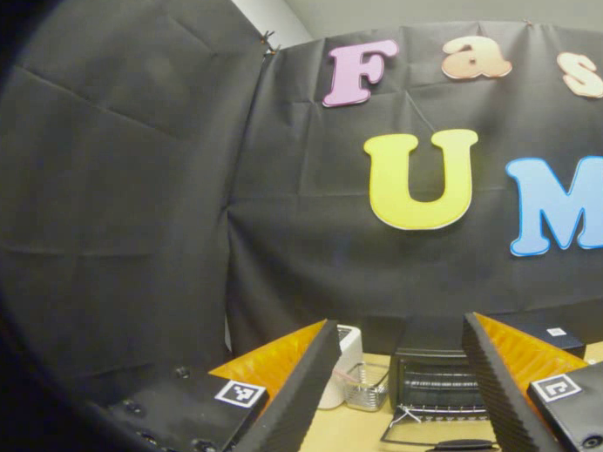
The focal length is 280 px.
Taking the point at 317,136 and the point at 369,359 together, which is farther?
the point at 317,136

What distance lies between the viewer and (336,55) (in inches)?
39.13

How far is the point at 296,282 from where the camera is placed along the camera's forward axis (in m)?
0.897

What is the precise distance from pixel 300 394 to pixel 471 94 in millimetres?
978

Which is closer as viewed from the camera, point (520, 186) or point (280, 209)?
point (520, 186)

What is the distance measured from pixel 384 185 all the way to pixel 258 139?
53.7 centimetres

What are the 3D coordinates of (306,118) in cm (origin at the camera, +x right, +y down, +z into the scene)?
(-0.2, -45.7, 98.6)

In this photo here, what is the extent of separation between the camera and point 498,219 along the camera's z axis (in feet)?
1.998

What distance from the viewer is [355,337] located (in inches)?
23.29

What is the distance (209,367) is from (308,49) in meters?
1.511

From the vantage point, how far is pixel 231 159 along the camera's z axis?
0.998m

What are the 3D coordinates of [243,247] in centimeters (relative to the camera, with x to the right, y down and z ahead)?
(-20.9, 8.8, 97.3)

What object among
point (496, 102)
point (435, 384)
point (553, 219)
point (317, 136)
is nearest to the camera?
point (435, 384)

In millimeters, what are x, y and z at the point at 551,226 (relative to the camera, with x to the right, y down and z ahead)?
(653, 24, 522)

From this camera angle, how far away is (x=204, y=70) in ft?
2.937

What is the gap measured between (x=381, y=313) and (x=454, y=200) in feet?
1.403

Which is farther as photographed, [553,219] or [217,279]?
[217,279]

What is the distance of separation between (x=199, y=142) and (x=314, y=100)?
18.65 inches

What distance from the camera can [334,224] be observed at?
84.8 cm

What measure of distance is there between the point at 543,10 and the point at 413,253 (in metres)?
2.475

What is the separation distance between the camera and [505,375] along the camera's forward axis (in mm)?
66

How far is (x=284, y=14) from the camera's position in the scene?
1.875m

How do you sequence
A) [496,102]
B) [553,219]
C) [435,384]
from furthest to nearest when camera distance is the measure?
[496,102] > [553,219] > [435,384]
